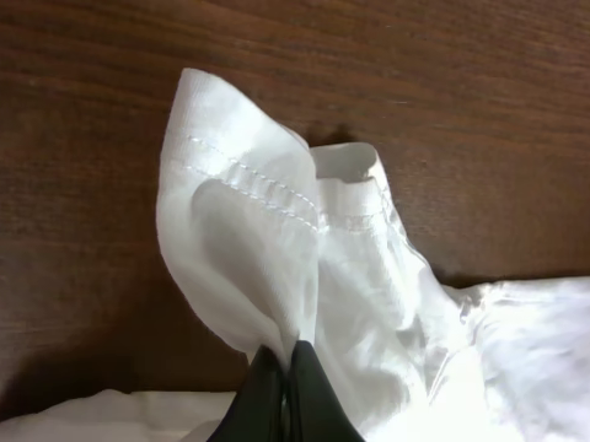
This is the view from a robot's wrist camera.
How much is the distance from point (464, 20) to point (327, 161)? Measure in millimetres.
About 80 millimetres apart.
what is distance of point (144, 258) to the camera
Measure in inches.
Maybe 5.4 inches.
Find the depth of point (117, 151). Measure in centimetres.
Somewhere near 12.6 centimetres.
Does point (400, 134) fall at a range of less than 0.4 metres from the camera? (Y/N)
Y
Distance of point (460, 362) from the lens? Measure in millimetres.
Depth: 203 millimetres.
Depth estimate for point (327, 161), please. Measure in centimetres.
15.1 centimetres, roughly.
